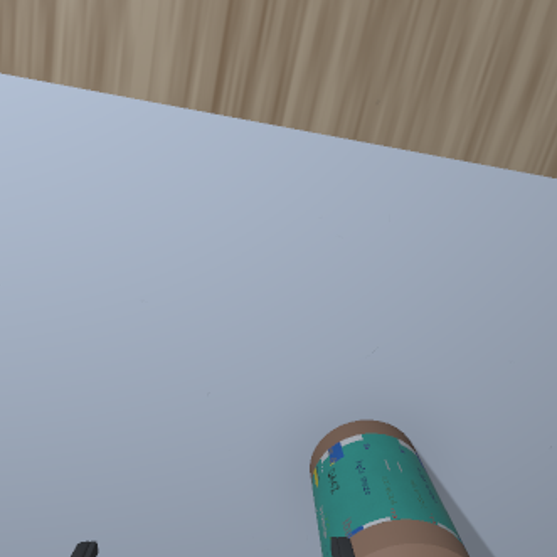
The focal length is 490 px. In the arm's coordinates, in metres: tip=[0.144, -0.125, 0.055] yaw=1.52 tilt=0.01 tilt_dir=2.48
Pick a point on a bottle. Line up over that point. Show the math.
Bottle: pixel (394, 537)
Going straight down, the gripper lands at: (237, 345)
Error right in the picture ~ 0.068 m
Error up in the picture ~ -0.052 m
Picture right, in the arm's axes = (cos(yaw), sin(yaw)) = (cos(1.52), sin(1.52)) = (0.051, 0.999)
Picture up, in the arm's axes = (-sin(yaw), cos(yaw)) = (-0.999, 0.051)
Move = error right * picture right + error up * picture up = 0.068 * (0.051, 0.999) + (-0.052) * (-0.999, 0.051) = (0.055, 0.065) m
New position = tip + move = (0.144, -0.125) + (0.055, 0.065) = (0.199, -0.060) m
Length of the move = sqrt(0.055**2 + 0.065**2) = 0.085 m
Lined up to begin with (within 0.02 m)? 0.085 >= 0.02, so no
